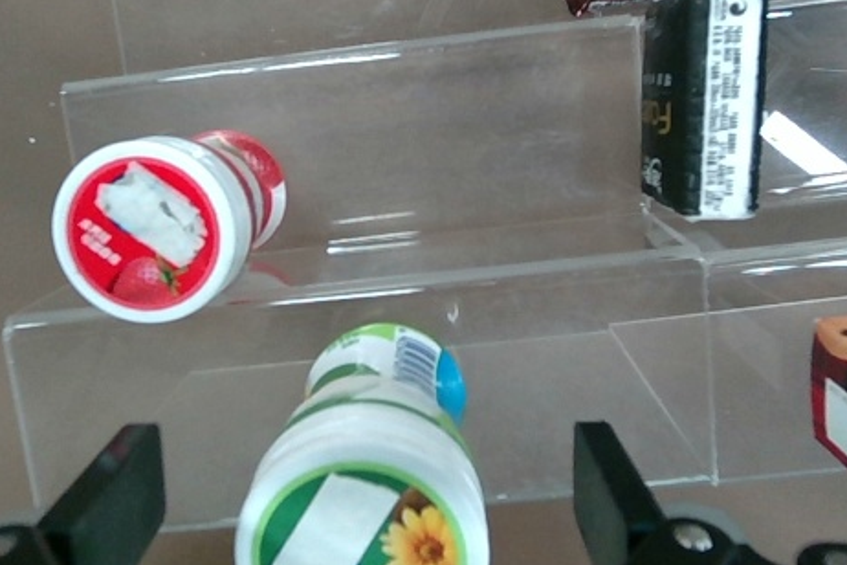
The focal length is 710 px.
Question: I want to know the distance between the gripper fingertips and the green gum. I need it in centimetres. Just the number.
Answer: 1.7

